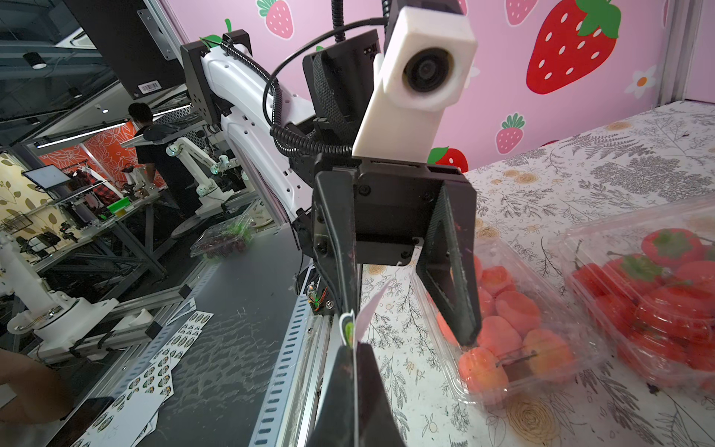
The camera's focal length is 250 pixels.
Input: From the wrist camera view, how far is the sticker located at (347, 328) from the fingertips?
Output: 1.0 inches
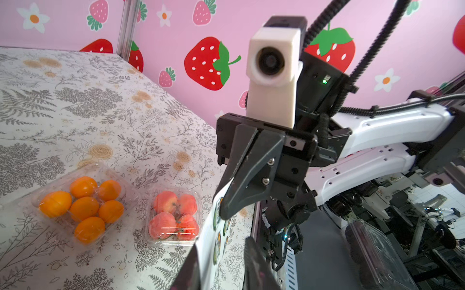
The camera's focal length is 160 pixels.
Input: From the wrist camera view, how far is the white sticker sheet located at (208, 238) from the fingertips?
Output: 0.5 inches
